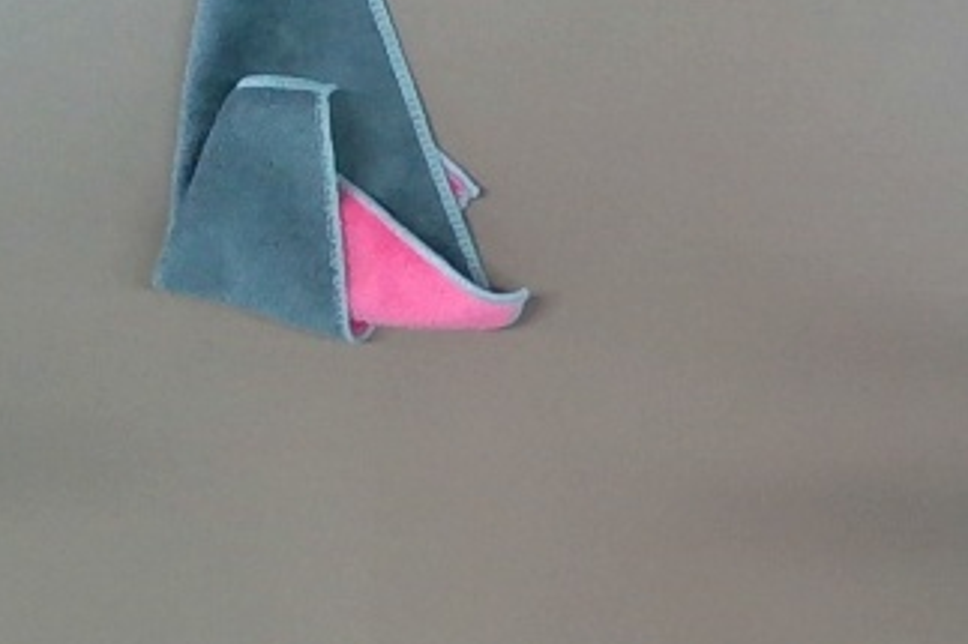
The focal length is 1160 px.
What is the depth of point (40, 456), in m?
0.586
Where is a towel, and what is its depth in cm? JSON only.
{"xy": [319, 202], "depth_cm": 53.1}
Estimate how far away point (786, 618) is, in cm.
63.0
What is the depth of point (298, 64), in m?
0.539
